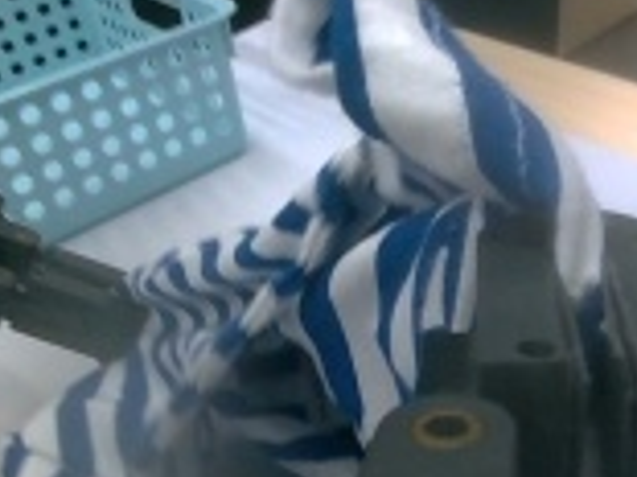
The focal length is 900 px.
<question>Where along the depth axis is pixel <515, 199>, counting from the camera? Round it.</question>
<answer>10 cm</answer>
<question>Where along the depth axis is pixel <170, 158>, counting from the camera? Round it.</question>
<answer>49 cm</answer>
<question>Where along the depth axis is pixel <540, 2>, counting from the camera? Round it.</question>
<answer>139 cm</answer>
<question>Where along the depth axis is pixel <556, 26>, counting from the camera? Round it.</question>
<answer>143 cm</answer>
